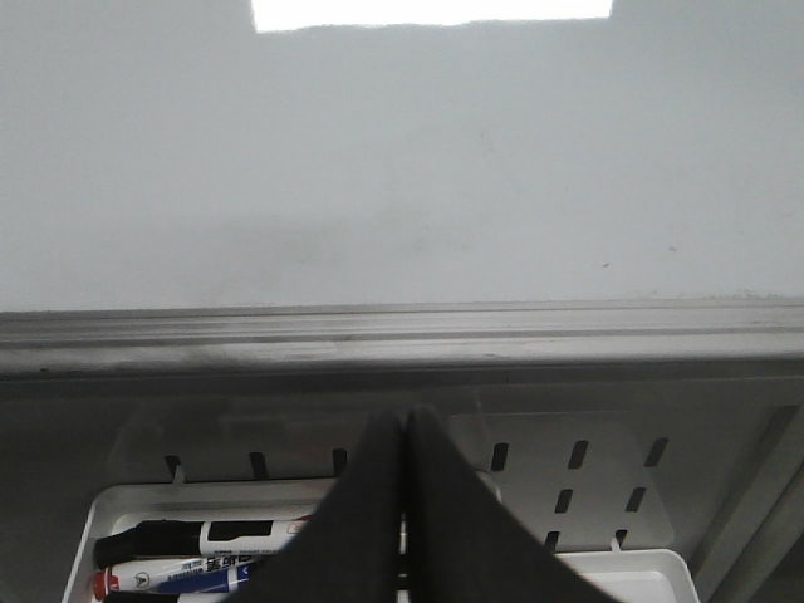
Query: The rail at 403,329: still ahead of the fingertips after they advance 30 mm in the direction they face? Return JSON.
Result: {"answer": true}
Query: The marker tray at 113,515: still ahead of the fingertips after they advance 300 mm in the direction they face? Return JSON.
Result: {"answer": false}
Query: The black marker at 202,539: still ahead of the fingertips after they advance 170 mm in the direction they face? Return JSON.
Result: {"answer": false}
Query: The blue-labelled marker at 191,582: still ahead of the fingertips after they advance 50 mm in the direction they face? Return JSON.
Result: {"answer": true}
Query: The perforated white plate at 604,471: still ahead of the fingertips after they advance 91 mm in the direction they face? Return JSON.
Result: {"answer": true}
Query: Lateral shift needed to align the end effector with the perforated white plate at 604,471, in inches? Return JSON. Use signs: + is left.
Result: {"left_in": -4.1}
